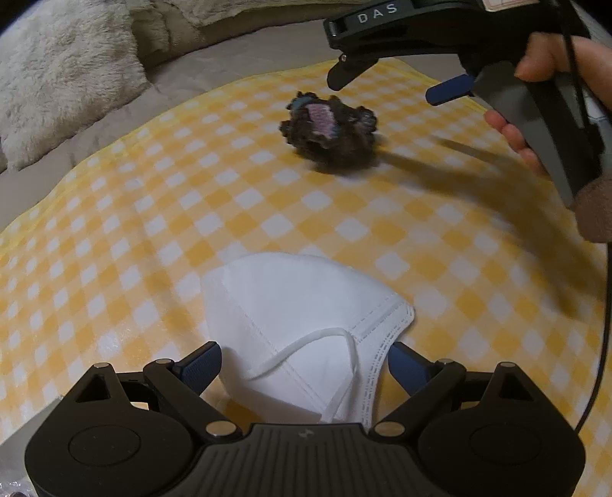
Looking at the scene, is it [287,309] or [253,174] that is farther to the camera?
[253,174]

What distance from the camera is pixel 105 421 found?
5.2 centimetres

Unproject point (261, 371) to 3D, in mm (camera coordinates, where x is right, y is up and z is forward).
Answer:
(-23, -49, 144)

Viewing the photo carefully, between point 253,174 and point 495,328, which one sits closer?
point 495,328

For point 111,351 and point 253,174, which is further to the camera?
point 253,174

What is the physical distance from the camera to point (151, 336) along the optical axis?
17.0cm

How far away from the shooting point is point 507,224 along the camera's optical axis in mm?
205

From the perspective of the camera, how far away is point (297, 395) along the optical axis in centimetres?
13.8

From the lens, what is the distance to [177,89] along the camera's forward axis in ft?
1.192

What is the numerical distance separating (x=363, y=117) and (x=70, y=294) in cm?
30.7

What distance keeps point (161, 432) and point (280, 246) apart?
0.158m

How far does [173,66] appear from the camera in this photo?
1.495ft

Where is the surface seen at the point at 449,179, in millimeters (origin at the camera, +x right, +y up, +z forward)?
(137, 94, 234)

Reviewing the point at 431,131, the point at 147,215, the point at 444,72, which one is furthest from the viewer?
the point at 444,72

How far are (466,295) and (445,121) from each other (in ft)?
0.835

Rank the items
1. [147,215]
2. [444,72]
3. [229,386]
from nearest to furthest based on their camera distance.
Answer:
[229,386], [147,215], [444,72]

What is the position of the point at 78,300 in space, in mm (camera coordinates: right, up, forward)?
(-192, -18, 185)

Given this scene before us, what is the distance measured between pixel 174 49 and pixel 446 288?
76.0 centimetres

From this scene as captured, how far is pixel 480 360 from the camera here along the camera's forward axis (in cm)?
15.1

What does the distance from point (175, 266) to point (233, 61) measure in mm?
469

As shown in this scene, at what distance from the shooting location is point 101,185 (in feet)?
0.820

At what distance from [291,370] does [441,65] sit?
630mm

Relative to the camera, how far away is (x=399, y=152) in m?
0.253
